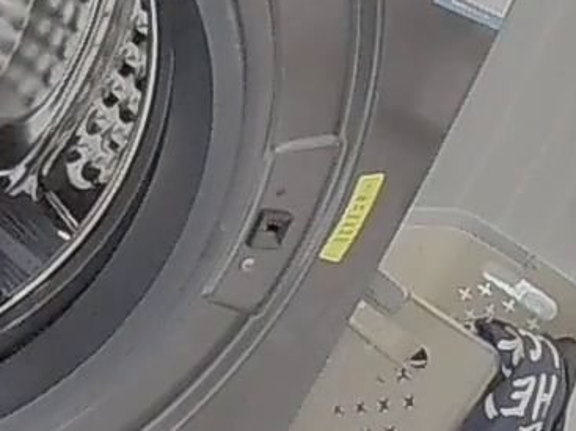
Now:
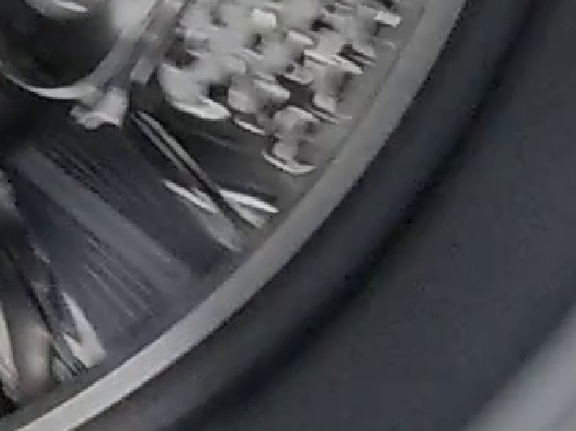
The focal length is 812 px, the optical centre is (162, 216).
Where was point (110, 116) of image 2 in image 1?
[28, 189]
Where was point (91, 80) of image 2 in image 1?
[18, 167]
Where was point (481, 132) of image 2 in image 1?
[143, 191]
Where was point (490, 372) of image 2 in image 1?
[138, 292]
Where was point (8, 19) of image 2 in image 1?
out of view
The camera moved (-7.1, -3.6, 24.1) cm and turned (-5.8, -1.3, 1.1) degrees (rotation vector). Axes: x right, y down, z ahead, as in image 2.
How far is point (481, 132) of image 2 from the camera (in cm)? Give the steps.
Same point in image 1: (143, 191)
Lens distortion: too large to triangulate
Estimated depth ≈ 17.3 cm
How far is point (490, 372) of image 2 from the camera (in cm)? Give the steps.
Same point in image 1: (138, 292)
Lens distortion: too large to triangulate
Estimated depth ≈ 16.3 cm
